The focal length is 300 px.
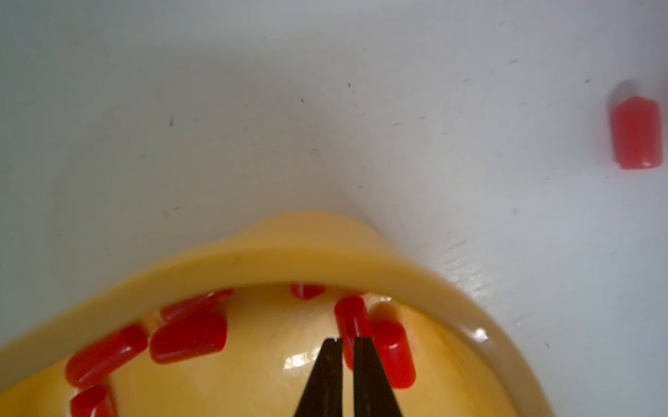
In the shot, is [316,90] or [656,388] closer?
[316,90]

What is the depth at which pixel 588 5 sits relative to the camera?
9.0 centimetres

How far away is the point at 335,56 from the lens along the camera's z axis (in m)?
0.095

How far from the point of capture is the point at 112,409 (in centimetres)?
12.7

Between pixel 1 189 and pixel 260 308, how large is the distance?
0.095 m

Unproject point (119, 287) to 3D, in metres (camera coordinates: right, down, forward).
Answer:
(-0.078, 0.027, 0.117)

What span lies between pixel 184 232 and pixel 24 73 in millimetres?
67

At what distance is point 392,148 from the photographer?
0.102 meters

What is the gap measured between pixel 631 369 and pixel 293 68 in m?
0.178

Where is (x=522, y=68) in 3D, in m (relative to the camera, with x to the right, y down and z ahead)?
(0.065, -0.045, 0.094)

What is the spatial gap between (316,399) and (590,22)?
0.447 ft

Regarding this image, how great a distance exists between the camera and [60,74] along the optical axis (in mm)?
98

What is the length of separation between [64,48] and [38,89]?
0.050 feet

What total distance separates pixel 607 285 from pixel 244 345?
14.4cm

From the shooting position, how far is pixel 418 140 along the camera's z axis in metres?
0.101

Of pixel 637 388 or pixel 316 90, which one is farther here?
pixel 637 388

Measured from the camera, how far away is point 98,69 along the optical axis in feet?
0.320

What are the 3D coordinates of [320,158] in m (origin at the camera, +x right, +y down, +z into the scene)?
(-0.005, -0.017, 0.103)

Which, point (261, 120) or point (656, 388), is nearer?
point (261, 120)

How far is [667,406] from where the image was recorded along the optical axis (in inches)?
5.04

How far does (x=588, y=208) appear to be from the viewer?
0.106 meters
